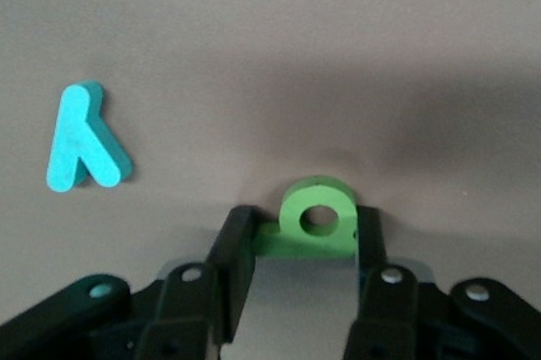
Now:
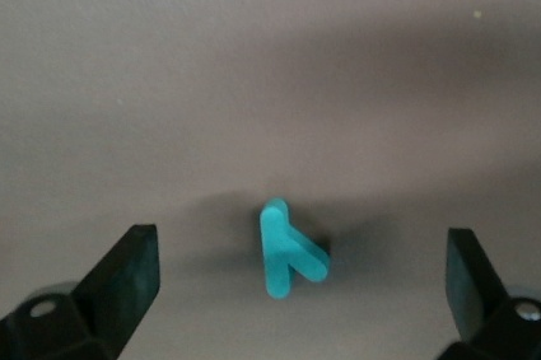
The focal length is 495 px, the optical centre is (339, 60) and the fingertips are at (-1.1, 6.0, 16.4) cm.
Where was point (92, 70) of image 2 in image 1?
out of view
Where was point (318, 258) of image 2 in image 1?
[114, 159]
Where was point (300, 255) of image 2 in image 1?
[94, 150]
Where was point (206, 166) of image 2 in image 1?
[27, 20]
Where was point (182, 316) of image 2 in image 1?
out of view
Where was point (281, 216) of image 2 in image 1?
[88, 101]
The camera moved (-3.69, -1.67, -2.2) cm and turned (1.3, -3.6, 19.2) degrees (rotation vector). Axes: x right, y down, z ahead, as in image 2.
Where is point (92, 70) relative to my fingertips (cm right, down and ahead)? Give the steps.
Same point in image 1: out of view, so can't triangulate
Depth by eye: about 17.2 cm
Right of the camera = (x - centre x) * depth / focal length = (92 - 339) * 17.2 / 495 = -8.6 cm
Down from the camera = (y - centre y) * depth / focal length = (70 - 60) * 17.2 / 495 = 0.3 cm
Offset = (right, down, depth) - fingertips = (-8.6, 0.3, 17.2) - (-1.1, 6.0, 16.4) = (-7.5, -5.7, 0.8) cm
Between the fingers? no
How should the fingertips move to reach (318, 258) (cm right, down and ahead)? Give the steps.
Same point in image 1: (114, 159)
Lens distortion: small
With the camera's turn undone = (114, 159) rotated by (-1.3, 3.6, -19.2) degrees = (194, 230)
Parallax in x = 194 - 318 = -124 px
Pixels from centre = 194 - 339 = -145 px
Depth = (focal length * move right - pixels from centre * move ahead) / parallax = (495 * (-3.69) - (-145) * (-2.2)) / (-124) = (-1826.55 - 319) / (-124) = -2145.55 / (-124) = 17.3 cm
Right of the camera = (x - centre x) * depth / focal length = (318 - 339) * 17.3 / 495 = -0.7 cm
Down from the camera = (y - centre y) * depth / focal length = (258 - 60) * 17.3 / 495 = 6.9 cm
Offset = (right, down, depth) - fingertips = (-0.7, 6.9, 17.3) - (-1.1, 6.0, 16.4) = (0.4, 0.9, 0.9) cm
Between the fingers? maybe
